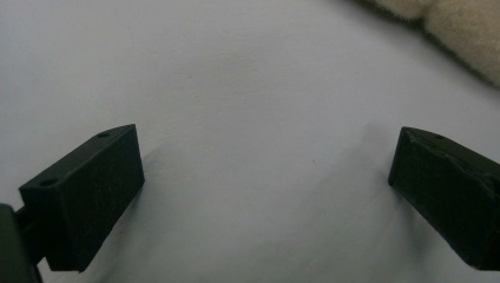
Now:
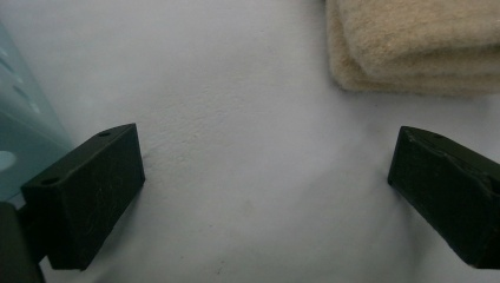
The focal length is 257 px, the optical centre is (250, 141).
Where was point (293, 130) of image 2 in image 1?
[220, 196]
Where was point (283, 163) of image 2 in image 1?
[207, 238]
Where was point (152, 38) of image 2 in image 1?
[69, 94]
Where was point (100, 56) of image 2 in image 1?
[7, 120]
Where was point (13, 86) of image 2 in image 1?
out of view
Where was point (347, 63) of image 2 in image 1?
moved
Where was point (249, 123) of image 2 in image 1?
[171, 191]
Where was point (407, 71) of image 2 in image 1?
moved
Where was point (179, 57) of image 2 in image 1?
[98, 115]
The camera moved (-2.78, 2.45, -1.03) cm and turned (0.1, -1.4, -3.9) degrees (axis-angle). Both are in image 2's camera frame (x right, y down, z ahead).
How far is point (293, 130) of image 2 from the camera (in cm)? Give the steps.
Same point in image 1: (220, 196)
Lens distortion: small
With the camera's turn undone = (220, 196) rotated by (-0.1, 1.4, 3.9) degrees = (223, 194)
Parallax in x = 223 - 293 = -70 px
Pixels from centre = 223 - 250 = -27 px
Depth = (focal length · move right - pixels from centre · move ahead) / parallax = (257 · (-2.78) - (-27) · (-1.03)) / (-70) = (-714.46 - 27.81) / (-70) = -742.27 / (-70) = 10.6 cm
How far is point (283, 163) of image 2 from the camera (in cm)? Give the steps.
Same point in image 1: (207, 238)
Lens distortion: small
With the camera's turn undone = (207, 238) rotated by (-0.1, 1.4, 3.9) degrees = (207, 235)
Parallax in x = 207 - 283 = -76 px
Pixels from centre = 207 - 250 = -43 px
Depth = (focal length · move right - pixels from centre · move ahead) / parallax = (257 · (-2.78) - (-43) · (-1.03)) / (-76) = (-714.46 - 44.29) / (-76) = -758.75 / (-76) = 10.0 cm
